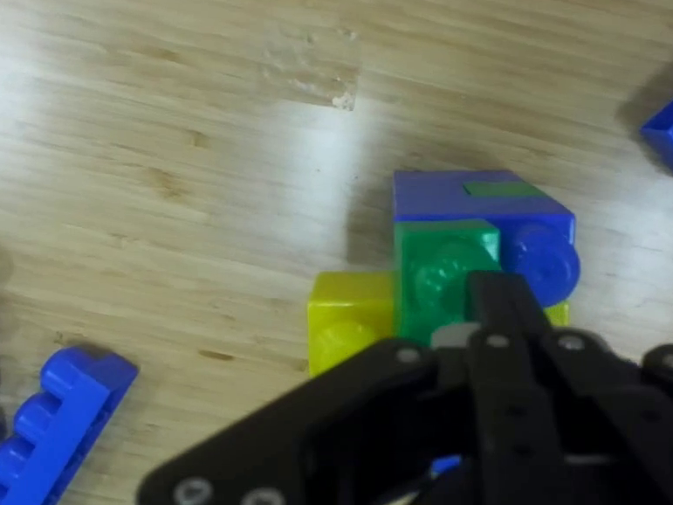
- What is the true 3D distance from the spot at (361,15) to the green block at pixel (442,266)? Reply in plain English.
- They're about 17.5 cm apart.
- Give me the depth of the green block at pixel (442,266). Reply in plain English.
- 17.7 cm or so.
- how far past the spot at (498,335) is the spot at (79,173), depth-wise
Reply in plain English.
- Approximately 21.0 cm.
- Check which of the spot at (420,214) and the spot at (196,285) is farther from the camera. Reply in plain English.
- The spot at (196,285) is farther.
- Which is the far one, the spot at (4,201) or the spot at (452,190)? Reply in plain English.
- The more distant is the spot at (4,201).
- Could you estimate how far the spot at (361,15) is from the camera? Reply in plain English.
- 30.5 cm from the camera.
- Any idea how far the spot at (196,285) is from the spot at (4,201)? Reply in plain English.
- About 10.6 cm.
